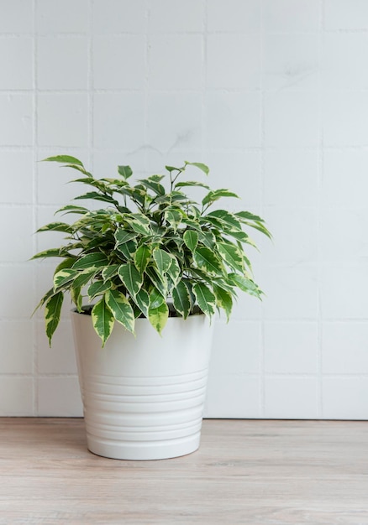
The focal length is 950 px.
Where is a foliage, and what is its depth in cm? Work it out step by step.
Position in the image: (147, 251)
Edge pixels: (33, 257), (268, 236)
Span in the image = sqrt((268 - 33)^2 + (257 - 236)^2) = 236 px
Physical span ≈ 23.5 cm
Distance = focal length * physical span / span in the image = 950 * 23.5 / 236 = 94.6 cm
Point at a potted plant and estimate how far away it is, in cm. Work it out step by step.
Position in the image: (146, 304)
Edge pixels: (136, 457), (154, 175)
Span in the image = sqrt((154 - 136)^2 + (457 - 175)^2) = 283 px
Physical span ≈ 28.3 cm
Distance = focal length * physical span / span in the image = 950 * 28.3 / 283 = 95.0 cm
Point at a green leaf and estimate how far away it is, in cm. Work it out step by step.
Position in the image: (53, 314)
Edge pixels: (49, 344), (59, 292)
Span in the image = sqrt((59 - 49)^2 + (344 - 292)^2) = 53 px
Physical span ≈ 5.4 cm
Distance = focal length * physical span / span in the image = 950 * 5.4 / 53 = 96.8 cm
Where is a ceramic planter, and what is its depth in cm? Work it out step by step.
Position in the image: (144, 387)
Edge pixels: (127, 459), (169, 318)
Span in the image = sqrt((169 - 127)^2 + (459 - 318)^2) = 147 px
Physical span ≈ 14.8 cm
Distance = focal length * physical span / span in the image = 950 * 14.8 / 147 = 95.6 cm
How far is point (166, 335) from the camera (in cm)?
94.4
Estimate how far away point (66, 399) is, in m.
1.121
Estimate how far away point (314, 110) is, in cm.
109.5
